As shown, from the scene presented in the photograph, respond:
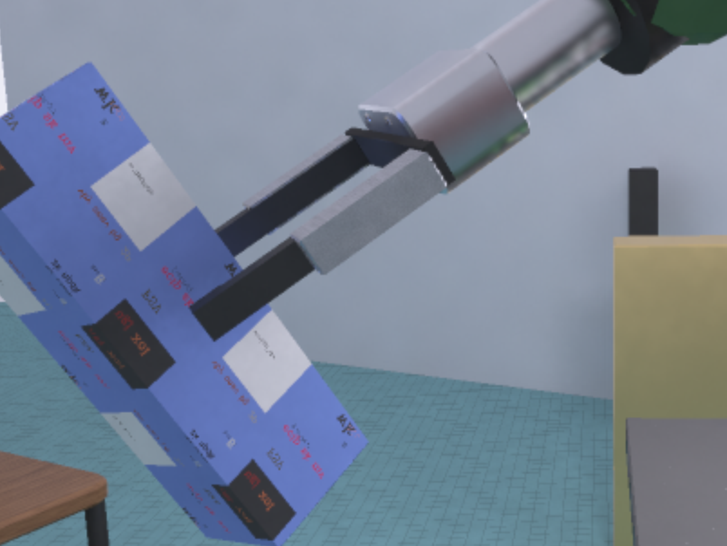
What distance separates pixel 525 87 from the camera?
517mm

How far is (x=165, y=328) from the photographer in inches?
18.60

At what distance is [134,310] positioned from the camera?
465 millimetres

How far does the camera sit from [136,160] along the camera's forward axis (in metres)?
0.474

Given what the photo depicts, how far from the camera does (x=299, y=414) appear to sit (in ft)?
1.675

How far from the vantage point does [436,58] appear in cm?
53.4

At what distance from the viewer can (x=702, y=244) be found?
1.893m
